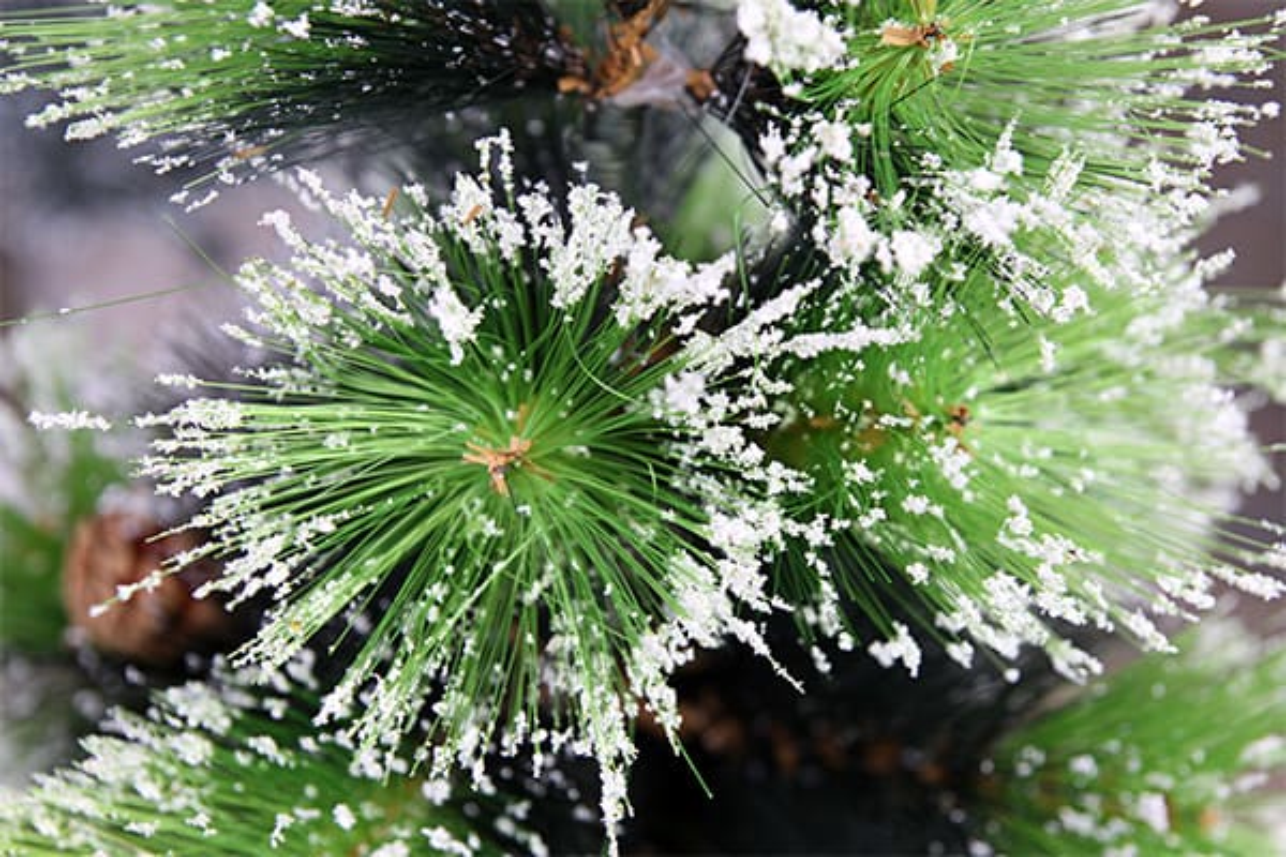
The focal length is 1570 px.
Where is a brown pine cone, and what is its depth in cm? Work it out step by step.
Position in the image: (146, 609)
Opposite edges: (73, 538), (217, 648)
Span in pixels = sqrt((217 - 73)^2 + (648 - 538)^2) = 181 px
Real span: about 5.0 cm
Depth = focal length * real span / span in pixels = 1570 * 5.0 / 181 = 43.4 cm
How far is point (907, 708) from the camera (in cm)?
45.8
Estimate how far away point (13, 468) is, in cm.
50.6
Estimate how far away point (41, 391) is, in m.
0.491
